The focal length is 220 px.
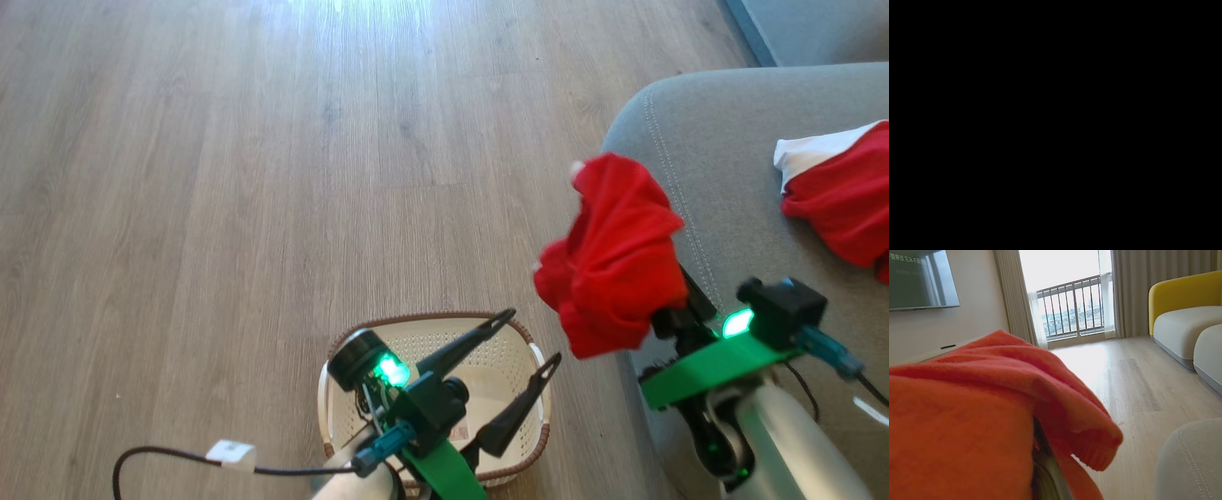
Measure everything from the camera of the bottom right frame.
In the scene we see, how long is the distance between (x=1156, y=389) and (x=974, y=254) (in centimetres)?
277.8

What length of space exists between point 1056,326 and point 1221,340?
2783 millimetres

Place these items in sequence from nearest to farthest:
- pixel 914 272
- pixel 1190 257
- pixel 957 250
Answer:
pixel 914 272 → pixel 957 250 → pixel 1190 257

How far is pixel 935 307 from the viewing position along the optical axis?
1.97 metres

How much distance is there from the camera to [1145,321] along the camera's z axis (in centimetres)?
342.0

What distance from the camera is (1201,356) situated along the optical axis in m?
1.42

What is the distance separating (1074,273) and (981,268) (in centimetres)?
140.0

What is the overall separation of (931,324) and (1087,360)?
5.456 ft

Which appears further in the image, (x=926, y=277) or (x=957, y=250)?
(x=957, y=250)

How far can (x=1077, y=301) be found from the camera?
3.63 m

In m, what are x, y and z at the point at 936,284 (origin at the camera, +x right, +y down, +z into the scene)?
(-1.155, -0.889, 2.024)

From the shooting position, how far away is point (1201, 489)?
0.35 m

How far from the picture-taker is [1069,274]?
3.52 meters

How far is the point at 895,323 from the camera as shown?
160.8cm

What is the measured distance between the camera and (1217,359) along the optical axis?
48.64 inches

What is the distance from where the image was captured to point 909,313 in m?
1.75

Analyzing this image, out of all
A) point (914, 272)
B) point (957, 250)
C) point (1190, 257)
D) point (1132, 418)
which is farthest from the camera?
point (1190, 257)

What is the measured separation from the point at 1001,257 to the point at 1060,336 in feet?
4.99

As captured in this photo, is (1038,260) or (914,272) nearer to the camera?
(914,272)

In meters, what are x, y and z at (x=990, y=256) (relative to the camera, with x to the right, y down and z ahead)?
(-0.986, -1.816, 3.317)

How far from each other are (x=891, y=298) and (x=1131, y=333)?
3079 millimetres

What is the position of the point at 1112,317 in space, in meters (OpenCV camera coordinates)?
(0.837, -0.862, 3.560)

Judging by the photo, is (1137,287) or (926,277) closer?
(926,277)
